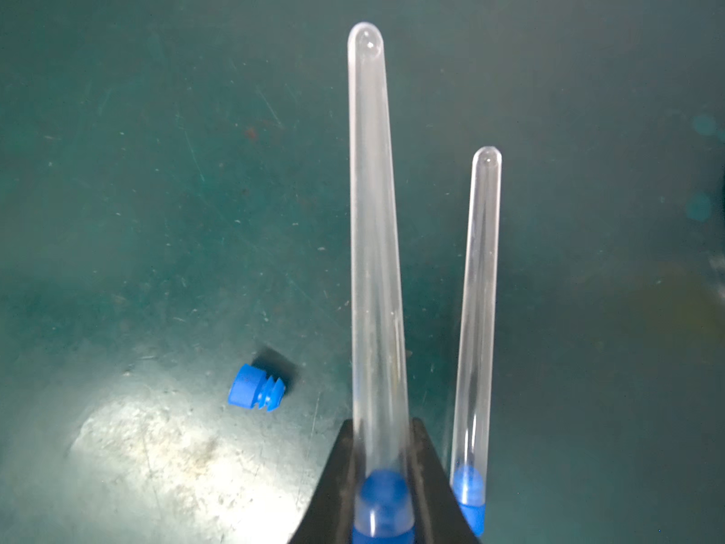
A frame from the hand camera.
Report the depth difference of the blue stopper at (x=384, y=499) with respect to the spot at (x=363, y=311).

-6.3 centimeters.

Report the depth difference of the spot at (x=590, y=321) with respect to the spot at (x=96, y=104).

-2.2 centimeters.

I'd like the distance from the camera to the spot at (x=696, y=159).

15.2 centimeters.

